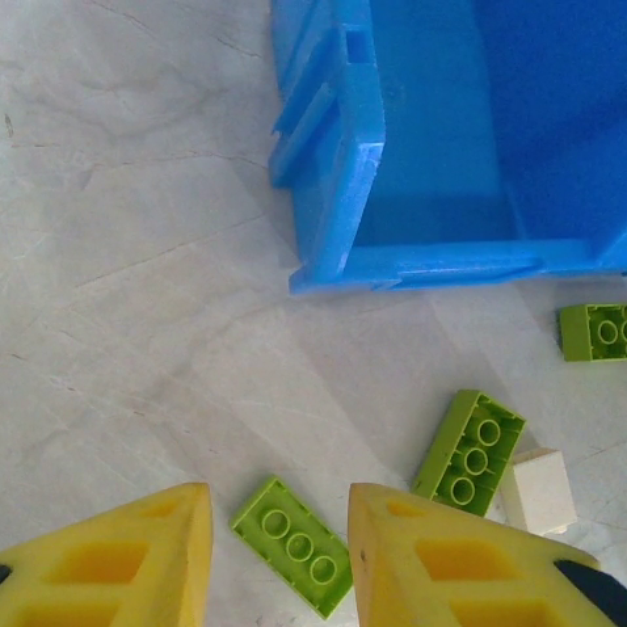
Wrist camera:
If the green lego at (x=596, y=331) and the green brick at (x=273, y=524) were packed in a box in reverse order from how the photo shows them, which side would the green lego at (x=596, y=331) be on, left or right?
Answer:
Left.
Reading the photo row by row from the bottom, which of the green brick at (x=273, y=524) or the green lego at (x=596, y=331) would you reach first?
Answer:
The green brick.
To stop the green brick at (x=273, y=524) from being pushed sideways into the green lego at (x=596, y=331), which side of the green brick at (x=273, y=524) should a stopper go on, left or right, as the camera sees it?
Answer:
Right.
